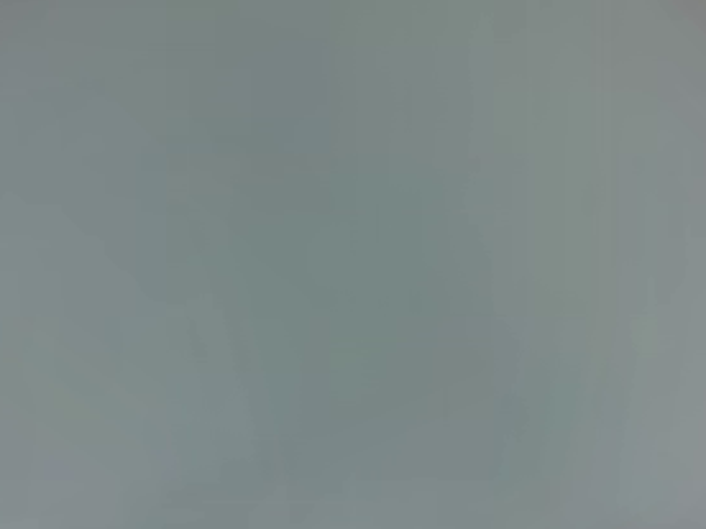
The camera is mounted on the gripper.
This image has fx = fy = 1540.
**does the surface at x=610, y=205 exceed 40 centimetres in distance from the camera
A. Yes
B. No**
B

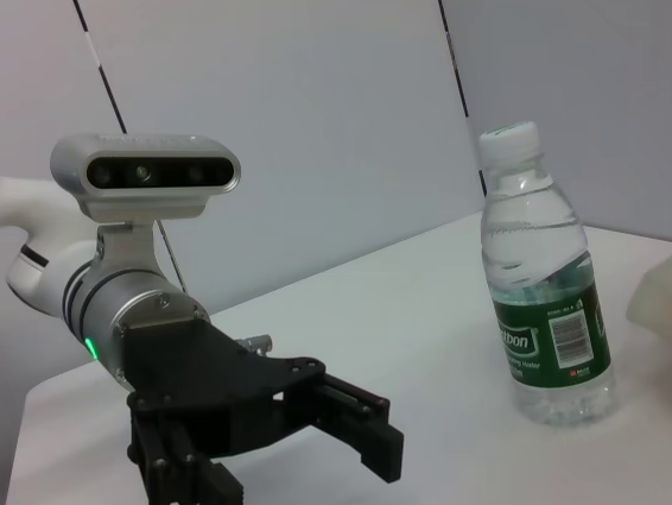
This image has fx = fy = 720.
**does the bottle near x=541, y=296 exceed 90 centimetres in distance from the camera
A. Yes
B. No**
B

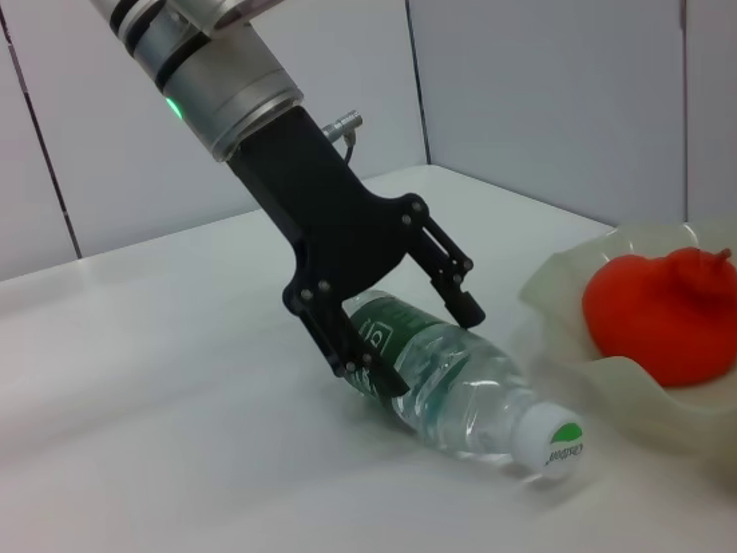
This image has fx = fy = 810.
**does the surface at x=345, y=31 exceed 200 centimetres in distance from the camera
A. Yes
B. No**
B

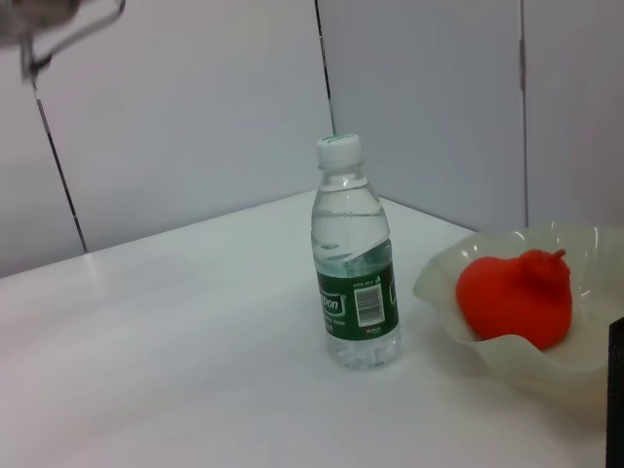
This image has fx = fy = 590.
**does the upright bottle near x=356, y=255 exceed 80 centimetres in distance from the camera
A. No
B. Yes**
A

